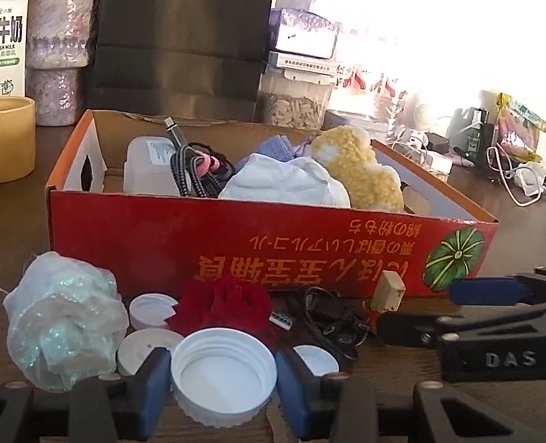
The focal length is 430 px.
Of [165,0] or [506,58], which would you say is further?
[506,58]

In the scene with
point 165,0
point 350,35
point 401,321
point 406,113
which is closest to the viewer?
point 401,321

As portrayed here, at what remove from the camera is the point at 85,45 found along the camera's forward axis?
1.855ft

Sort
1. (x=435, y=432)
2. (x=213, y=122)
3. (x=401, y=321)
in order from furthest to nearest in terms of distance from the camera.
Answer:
(x=213, y=122) > (x=401, y=321) > (x=435, y=432)

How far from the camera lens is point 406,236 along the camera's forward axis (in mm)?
292

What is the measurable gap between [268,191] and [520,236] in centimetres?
41.7

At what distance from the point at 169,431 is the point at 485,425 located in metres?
0.14

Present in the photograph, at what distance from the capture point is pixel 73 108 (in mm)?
608

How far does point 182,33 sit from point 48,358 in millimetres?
561

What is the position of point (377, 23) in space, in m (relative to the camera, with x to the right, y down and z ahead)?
(0.216, -0.396, 0.782)

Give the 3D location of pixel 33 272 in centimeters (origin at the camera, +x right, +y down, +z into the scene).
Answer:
(-10.7, 2.2, 17.1)

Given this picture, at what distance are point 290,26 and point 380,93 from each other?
26.9 centimetres

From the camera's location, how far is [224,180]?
35.9cm

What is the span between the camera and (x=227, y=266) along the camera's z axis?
262 millimetres

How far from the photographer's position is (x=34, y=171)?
1.369 ft

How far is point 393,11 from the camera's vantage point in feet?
2.55

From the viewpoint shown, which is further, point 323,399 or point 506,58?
point 506,58

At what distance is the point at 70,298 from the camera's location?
162 millimetres

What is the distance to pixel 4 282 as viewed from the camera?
0.793 feet

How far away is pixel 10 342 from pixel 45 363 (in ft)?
0.06

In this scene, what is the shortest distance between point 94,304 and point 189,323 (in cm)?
6.1

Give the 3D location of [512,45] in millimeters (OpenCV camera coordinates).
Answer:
(598, -438, 881)

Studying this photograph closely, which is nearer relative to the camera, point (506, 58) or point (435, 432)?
point (435, 432)
